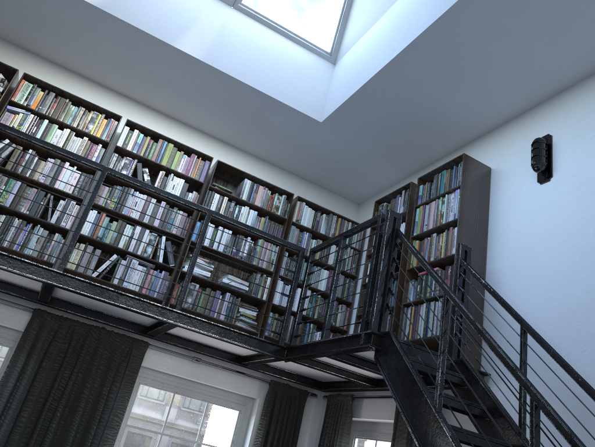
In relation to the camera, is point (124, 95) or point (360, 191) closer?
point (124, 95)

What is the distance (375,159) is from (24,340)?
341 centimetres

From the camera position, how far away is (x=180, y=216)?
15.2ft

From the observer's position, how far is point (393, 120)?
448 cm

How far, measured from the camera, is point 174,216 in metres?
4.61

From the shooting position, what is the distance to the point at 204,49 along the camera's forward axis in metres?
4.38

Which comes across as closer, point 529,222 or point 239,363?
point 529,222

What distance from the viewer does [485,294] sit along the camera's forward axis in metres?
3.65

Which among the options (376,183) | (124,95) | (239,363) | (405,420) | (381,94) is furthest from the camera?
(376,183)

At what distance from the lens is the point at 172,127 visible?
5.18 metres

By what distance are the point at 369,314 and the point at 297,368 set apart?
1744mm

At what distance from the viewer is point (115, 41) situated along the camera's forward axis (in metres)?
4.35

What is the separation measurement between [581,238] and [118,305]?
300 centimetres

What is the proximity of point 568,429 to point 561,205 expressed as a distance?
1881 millimetres

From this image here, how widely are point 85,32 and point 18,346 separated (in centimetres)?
258

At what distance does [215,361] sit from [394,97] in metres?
2.78

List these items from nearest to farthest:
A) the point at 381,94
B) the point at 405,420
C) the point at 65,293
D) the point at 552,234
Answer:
the point at 405,420
the point at 552,234
the point at 65,293
the point at 381,94

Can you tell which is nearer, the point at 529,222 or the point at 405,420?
the point at 405,420

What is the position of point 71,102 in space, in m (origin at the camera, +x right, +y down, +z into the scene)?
(-2.02, -0.90, 4.60)

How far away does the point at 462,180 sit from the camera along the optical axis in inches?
154

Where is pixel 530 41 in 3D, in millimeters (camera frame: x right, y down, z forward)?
(1554, -1075, 3439)

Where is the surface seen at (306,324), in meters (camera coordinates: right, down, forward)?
(0.09, 1.16, 4.90)

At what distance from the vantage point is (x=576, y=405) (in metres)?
2.75
